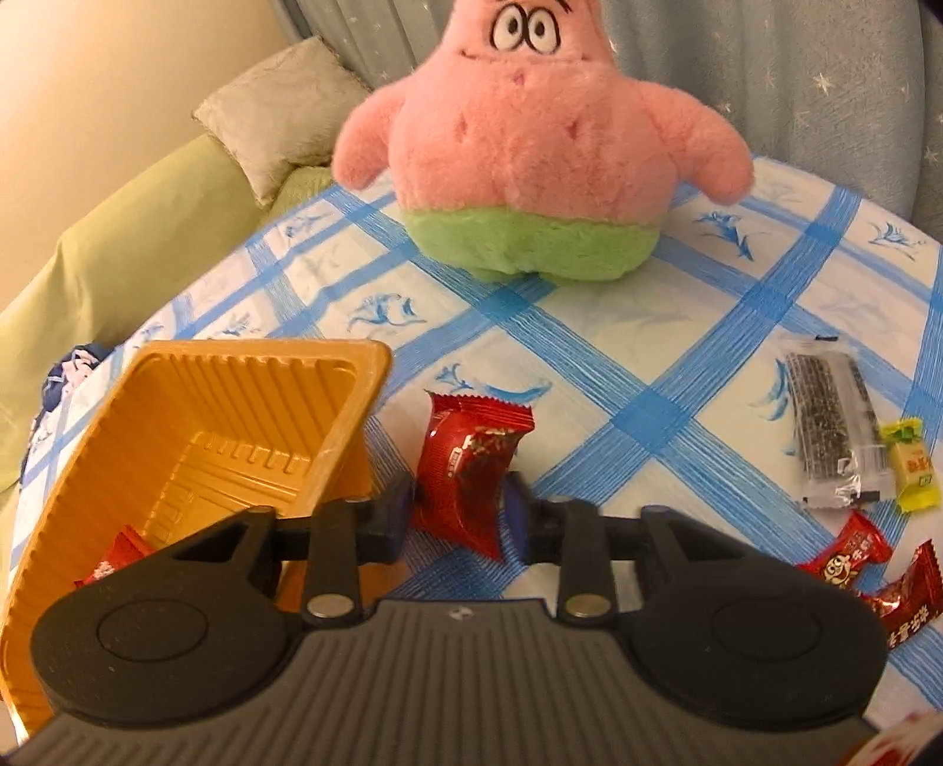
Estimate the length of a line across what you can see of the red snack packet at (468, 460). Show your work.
True size ~ 5.8 cm
Edge pixels: (450, 541), (484, 397)
Size in the image = sqrt((484 - 450)**2 + (541 - 397)**2) = 148 px
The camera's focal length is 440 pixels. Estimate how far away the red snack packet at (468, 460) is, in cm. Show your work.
Distance = focal length * true size / size in the image = 440 * 5.8 / 148 = 17.2 cm
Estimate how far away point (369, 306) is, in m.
0.300
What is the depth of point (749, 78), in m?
0.327
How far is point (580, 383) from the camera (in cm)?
20.8
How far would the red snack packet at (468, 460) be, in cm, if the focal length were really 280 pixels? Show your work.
Distance = focal length * true size / size in the image = 280 * 5.8 / 148 = 11.0 cm
